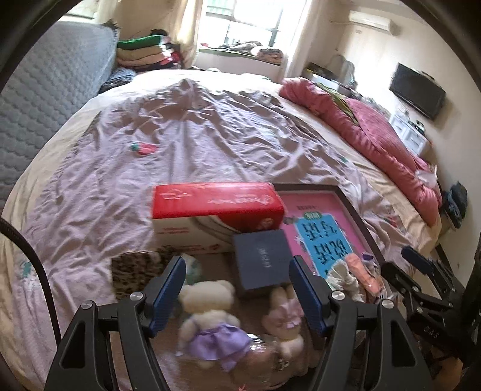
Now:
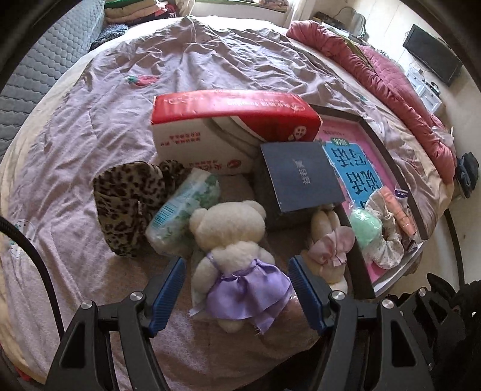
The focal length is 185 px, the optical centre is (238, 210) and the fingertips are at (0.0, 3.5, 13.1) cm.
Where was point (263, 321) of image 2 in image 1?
[227, 363]
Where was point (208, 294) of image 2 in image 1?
[189, 342]
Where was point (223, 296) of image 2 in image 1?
[200, 344]
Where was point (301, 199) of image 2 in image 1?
[261, 280]
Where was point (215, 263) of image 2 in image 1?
[195, 322]
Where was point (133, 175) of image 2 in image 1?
[140, 260]
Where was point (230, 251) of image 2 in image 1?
[205, 316]
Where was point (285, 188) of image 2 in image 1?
[249, 272]
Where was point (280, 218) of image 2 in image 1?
[246, 292]
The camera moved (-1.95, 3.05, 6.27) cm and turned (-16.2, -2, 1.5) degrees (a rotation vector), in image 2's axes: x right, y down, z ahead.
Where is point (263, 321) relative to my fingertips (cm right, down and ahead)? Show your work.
Same point in image 1: (227, 363)
Lens distortion: too large to triangulate
Depth by eye ≈ 11.3 cm
Right of the camera ≈ 1.7 cm
Down from the camera ≈ 7.9 cm
Offset = (right, down, depth) − fingertips = (1.7, 7.9, 11.3) − (0.0, 3.5, 13.1) = (1.7, 4.4, -1.8) cm
Would closing now pinch that exact spot? no
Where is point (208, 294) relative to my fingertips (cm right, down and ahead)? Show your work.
Same point in image 1: (189, 342)
Lens distortion: too large to triangulate
Depth by eye ≈ 12.5 cm
Right of the camera ≈ -2.2 cm
Down from the camera ≈ 6.2 cm
Offset = (right, down, depth) − fingertips = (-2.2, 6.2, 12.5) − (0.0, 3.5, 13.1) = (-2.2, 2.7, -0.6) cm
Would closing now pinch that exact spot? no
